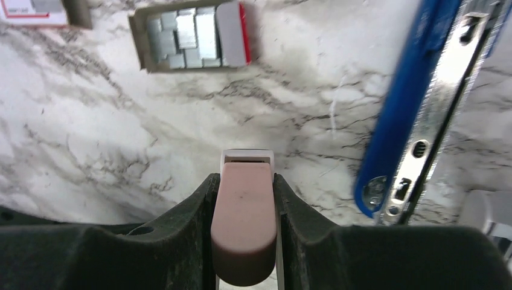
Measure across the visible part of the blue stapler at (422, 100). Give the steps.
Real size ≈ 3.4 cm
Edges: (391, 86), (452, 115)
Apparent size = sqrt((452 - 391)^2 + (115 - 86)^2) = 68 px
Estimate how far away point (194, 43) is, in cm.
16.2
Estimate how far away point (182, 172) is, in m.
0.219
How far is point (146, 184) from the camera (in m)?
0.238
